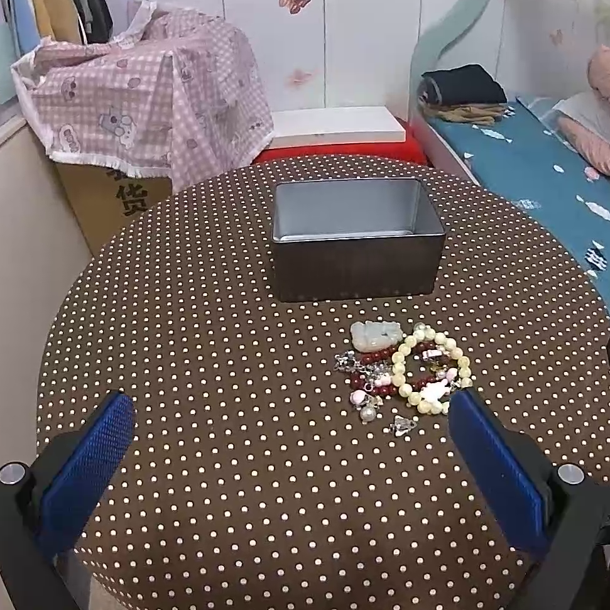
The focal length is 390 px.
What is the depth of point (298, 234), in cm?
31.2
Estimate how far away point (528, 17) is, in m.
1.21
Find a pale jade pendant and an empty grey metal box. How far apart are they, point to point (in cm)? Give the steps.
Pale jade pendant: at (374, 335), depth ≈ 30.7 cm
Empty grey metal box: at (354, 246), depth ≈ 30.8 cm
Offset in the image plane ≈ 7.4 cm
Depth offset = 30.8 − 30.7 = 0.1 cm
Distance = √(offset in the image plane² + depth offset²) = √(7.4² + 0.1²) = 7.4 cm
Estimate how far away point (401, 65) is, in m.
1.46
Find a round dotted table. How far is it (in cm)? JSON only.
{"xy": [200, 365], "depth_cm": 30.7}
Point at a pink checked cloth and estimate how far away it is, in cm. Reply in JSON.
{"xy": [150, 114], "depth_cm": 82.0}
